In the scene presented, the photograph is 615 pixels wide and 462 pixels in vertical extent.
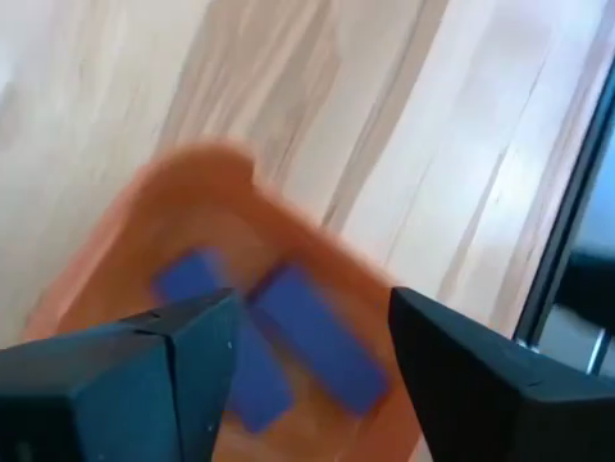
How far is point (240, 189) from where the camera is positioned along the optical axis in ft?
0.54

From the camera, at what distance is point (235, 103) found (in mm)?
171

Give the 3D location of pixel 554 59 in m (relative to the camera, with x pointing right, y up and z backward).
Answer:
(0.142, 0.099, -0.251)

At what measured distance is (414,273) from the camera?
0.21 metres

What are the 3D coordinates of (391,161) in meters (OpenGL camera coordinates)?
(0.040, 0.034, -0.206)

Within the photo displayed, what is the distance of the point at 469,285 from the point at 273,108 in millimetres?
142

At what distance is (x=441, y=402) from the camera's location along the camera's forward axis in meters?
0.08

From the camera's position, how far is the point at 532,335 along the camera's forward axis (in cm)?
24.6

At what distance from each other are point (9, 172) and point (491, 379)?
0.514 feet

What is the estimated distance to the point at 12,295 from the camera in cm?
13.9

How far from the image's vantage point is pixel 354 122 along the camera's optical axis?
196 mm

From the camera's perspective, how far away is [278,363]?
0.569 ft

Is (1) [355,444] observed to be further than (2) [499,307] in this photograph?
No

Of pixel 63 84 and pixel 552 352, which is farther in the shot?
pixel 552 352

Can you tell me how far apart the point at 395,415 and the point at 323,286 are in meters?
0.06

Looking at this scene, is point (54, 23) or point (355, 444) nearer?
point (54, 23)

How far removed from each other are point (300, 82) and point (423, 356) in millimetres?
135
